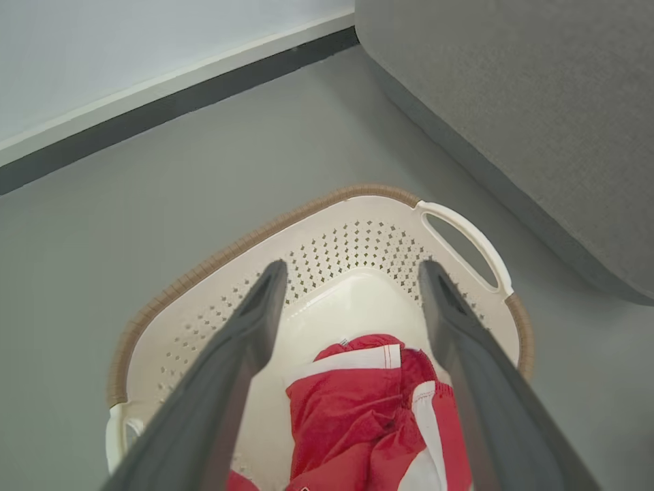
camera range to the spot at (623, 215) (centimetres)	27.9
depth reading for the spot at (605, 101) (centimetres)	25.1
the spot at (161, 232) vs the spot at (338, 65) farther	spot at (338, 65)
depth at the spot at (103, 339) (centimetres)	39.0
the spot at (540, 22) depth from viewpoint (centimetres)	26.6
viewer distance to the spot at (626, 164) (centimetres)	25.8
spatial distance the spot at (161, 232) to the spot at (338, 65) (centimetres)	42.0
